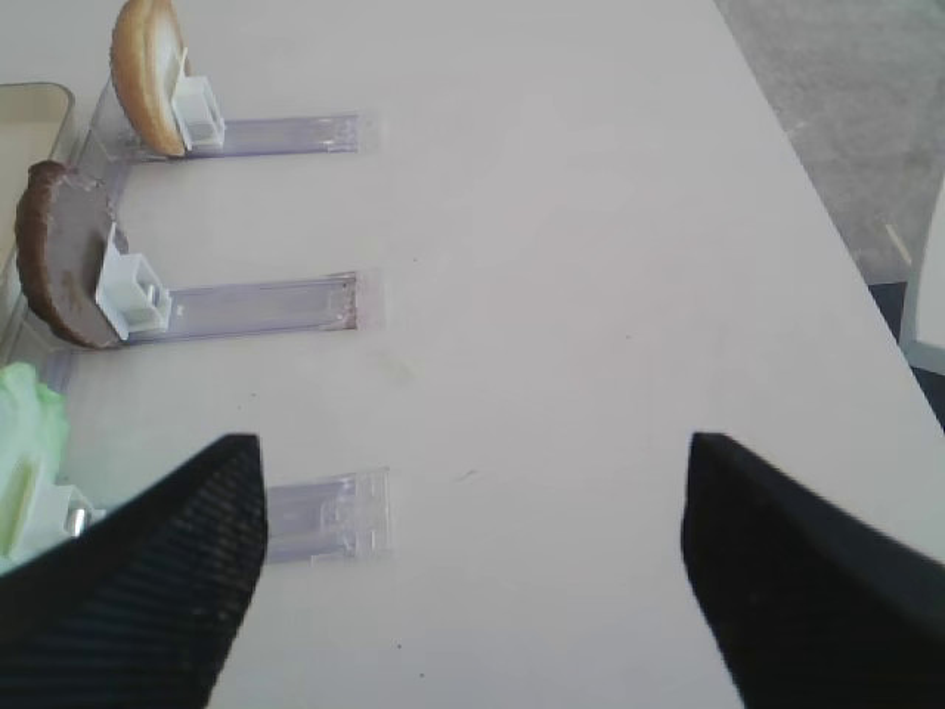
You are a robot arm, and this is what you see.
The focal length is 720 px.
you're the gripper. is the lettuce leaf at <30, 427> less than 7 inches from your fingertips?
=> no
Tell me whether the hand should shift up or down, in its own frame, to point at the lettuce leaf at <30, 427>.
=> down
